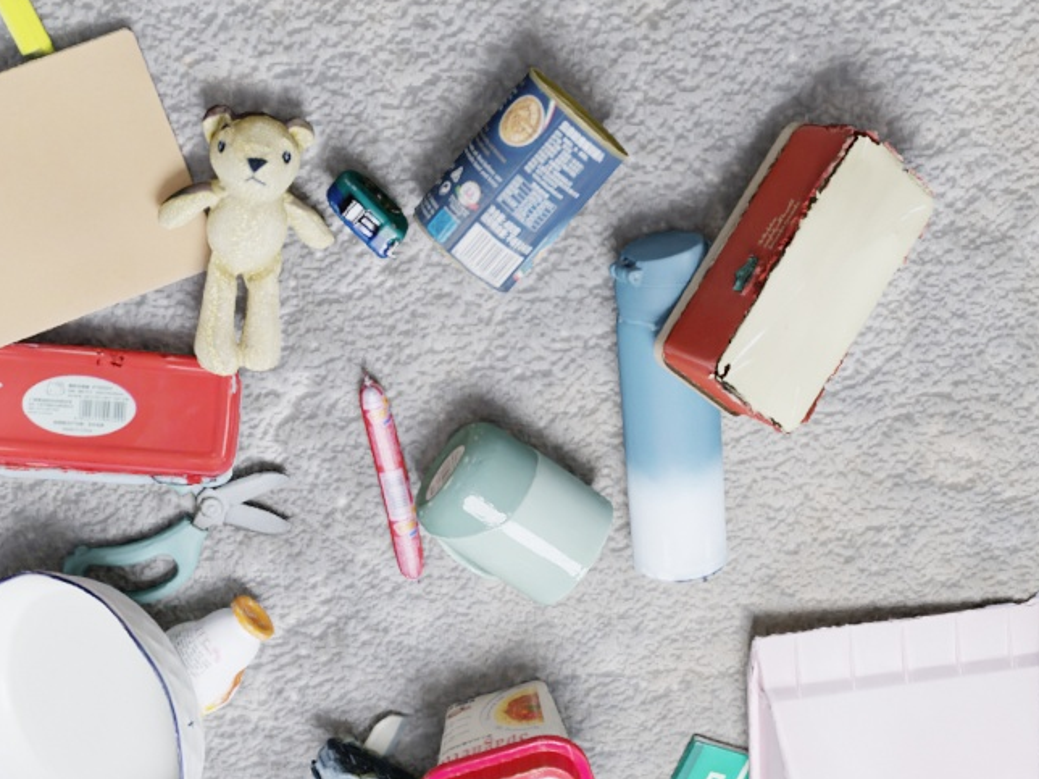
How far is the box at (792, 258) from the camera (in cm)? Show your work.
Edge pixels: (881, 140), (718, 407)
Actual size ≈ 18.2 cm
Size in the image = √((881 - 718)² + (407 - 140)²) = 313 px
Focal length ≈ 1480 px
Distance = focal length · actual size / size in the image = 1480 · 18.2 / 313 = 86.1 cm
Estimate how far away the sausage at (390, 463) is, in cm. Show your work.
Edge pixels: (367, 373), (417, 579)
Actual size ≈ 13.9 cm
Size in the image = √((417 - 367)² + (579 - 373)²) = 212 px
Distance = focal length · actual size / size in the image = 1480 · 13.9 / 212 = 97.0 cm
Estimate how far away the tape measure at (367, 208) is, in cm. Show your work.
Edge pixels: (335, 178), (400, 243)
Actual size ≈ 5.4 cm
Size in the image = √((400 - 335)² + (243 - 178)²) = 92 px
Distance = focal length · actual size / size in the image = 1480 · 5.4 / 92 = 86.9 cm
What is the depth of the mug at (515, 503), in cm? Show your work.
Edge pixels: (434, 461), (595, 564)
Actual size ≈ 12.4 cm
Size in the image = √((595 - 434)² + (564 - 461)²) = 191 px
Distance = focal length · actual size / size in the image = 1480 · 12.4 / 191 = 96.1 cm
